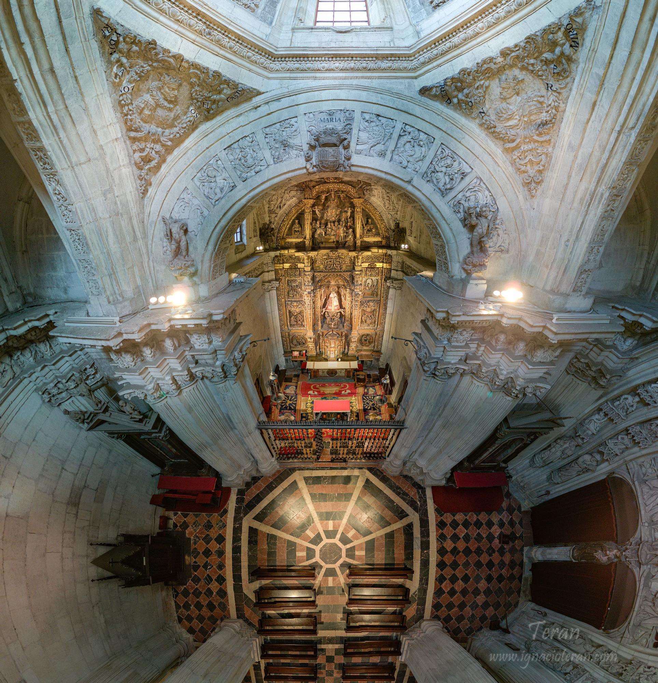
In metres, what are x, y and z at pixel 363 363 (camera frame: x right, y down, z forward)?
(1.52, 0.98, 14.36)

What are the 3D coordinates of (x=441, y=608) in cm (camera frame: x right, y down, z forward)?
(292, 694, 844)

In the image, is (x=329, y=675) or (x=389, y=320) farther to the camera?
(x=389, y=320)

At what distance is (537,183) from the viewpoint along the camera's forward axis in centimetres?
538

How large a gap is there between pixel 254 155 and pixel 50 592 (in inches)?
342

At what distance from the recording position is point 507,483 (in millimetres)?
9031

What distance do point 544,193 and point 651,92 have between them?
1.56 m

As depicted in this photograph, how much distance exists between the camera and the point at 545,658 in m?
6.55

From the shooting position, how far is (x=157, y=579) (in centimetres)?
794

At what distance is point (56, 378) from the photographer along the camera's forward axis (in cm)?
602

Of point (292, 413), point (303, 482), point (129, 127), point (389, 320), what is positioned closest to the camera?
point (129, 127)

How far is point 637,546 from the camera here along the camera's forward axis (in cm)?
593

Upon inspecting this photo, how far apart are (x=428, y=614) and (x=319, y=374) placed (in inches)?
333

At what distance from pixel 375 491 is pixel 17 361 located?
8760 millimetres

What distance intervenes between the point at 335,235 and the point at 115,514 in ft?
36.3

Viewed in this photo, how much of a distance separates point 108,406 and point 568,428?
32.4ft

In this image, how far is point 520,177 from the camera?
549cm

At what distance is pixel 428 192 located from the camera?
5.91 metres

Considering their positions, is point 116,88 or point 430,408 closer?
point 116,88

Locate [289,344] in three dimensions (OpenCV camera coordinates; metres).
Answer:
(-1.76, 0.11, 14.33)

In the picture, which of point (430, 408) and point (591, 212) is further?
point (430, 408)

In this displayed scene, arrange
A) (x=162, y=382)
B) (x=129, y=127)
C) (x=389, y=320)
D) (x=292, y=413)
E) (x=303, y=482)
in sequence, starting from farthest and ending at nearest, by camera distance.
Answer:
(x=389, y=320) → (x=292, y=413) → (x=303, y=482) → (x=162, y=382) → (x=129, y=127)

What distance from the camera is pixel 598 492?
6801 millimetres
